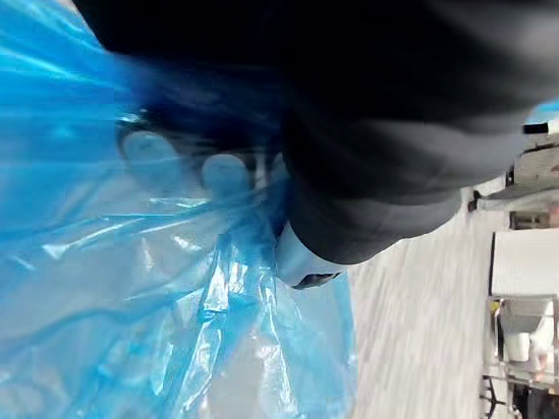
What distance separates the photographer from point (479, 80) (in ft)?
0.43

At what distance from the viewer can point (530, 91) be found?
13.1 cm

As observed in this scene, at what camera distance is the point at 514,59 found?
0.12m

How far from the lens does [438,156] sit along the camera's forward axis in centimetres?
15.4

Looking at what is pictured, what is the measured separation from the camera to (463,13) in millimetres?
114

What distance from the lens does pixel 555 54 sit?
0.399 ft
